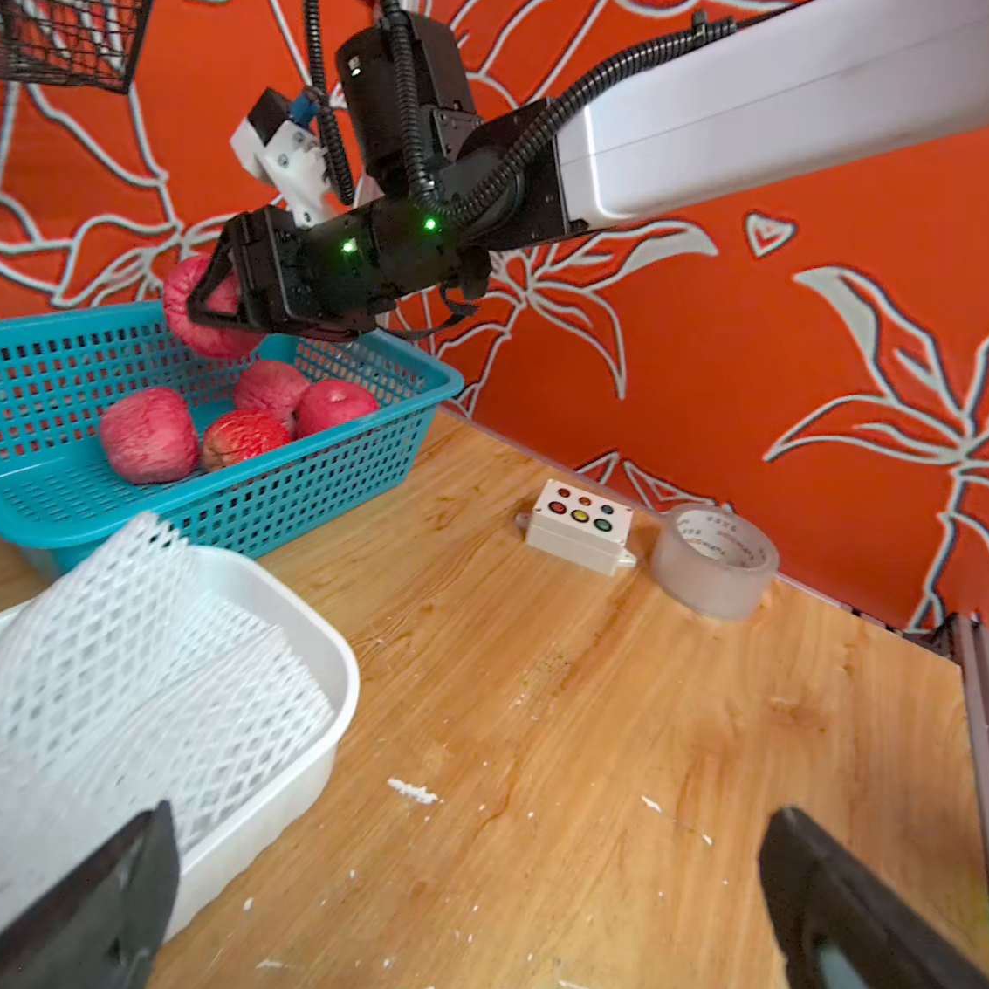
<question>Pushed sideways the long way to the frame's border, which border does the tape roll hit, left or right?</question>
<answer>left</answer>
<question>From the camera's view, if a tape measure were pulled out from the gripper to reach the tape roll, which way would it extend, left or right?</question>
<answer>right</answer>
